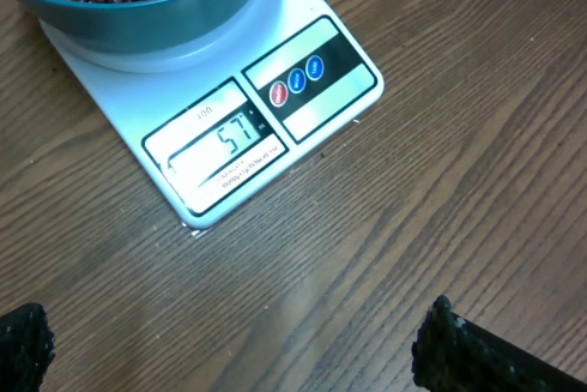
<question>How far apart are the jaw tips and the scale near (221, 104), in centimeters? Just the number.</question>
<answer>15.7</answer>
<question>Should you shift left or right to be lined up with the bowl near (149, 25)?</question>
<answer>left</answer>
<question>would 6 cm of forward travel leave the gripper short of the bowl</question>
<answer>Yep</answer>
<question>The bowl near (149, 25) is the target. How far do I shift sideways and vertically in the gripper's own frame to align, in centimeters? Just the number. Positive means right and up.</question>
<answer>[-4.0, 6.2]</answer>
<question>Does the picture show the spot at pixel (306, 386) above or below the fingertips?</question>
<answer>Below</answer>
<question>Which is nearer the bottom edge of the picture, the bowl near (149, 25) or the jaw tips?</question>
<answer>The jaw tips</answer>
